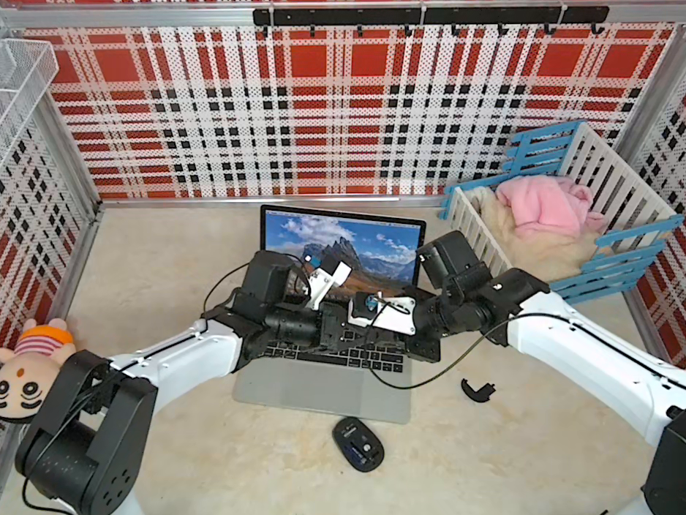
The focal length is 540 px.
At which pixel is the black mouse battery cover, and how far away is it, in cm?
(482, 394), 93.7 cm
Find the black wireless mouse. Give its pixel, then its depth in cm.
(360, 444), 85.2 cm
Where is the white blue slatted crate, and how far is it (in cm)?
(560, 205), 102.5 cm
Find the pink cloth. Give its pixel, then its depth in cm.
(559, 205), 102.6 cm
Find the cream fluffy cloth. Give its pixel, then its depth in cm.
(553, 258), 102.6 cm
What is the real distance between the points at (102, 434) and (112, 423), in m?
0.012
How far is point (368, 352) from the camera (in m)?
0.984
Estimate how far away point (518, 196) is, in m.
1.056
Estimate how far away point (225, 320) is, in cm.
68.2
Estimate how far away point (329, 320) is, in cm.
76.1
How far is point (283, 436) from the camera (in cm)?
89.1
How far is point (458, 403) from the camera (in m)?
0.934
